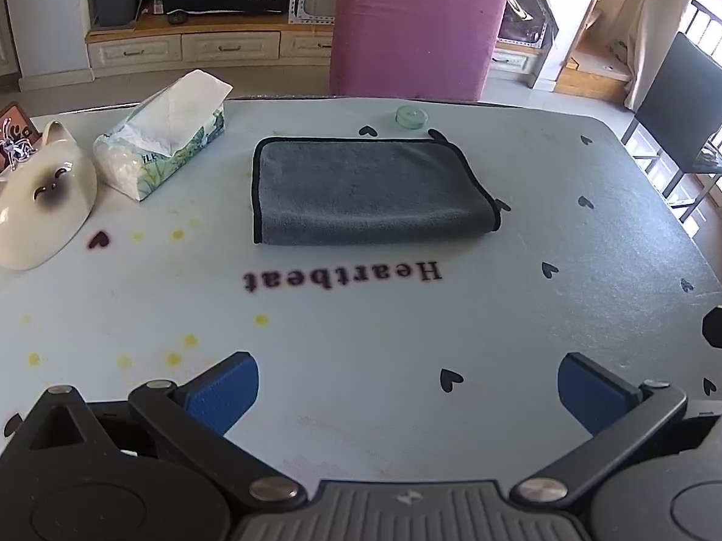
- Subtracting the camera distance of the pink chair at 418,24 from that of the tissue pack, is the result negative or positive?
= negative
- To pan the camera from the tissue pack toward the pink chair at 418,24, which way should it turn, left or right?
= right
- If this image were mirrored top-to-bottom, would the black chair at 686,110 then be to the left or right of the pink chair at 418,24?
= right
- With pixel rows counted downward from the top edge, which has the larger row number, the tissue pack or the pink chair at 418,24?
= the tissue pack
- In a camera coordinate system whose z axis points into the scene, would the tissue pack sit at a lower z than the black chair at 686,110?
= yes
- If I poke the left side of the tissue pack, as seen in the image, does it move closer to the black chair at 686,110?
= yes
